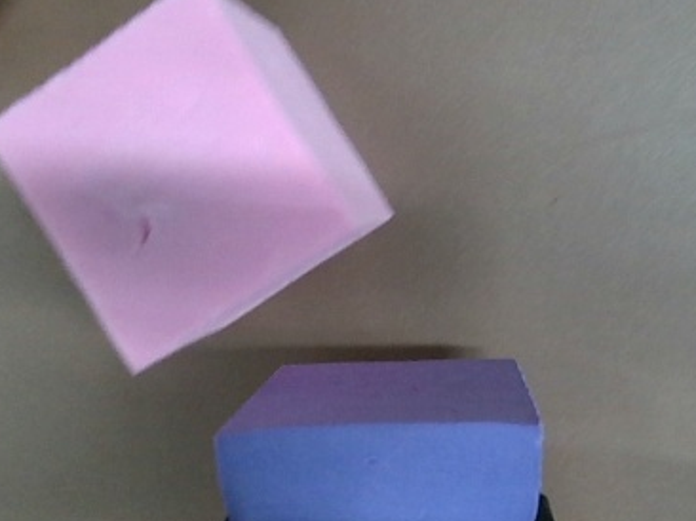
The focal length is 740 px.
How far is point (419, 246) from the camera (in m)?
0.212
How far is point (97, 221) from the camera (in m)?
0.154
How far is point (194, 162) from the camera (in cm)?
15.2
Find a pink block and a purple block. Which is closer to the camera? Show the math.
Pink block: at (183, 164), depth ≈ 15.2 cm
Purple block: at (383, 482), depth ≈ 12.8 cm
Compare the depths: 12.8 < 15.2
Closer: purple block
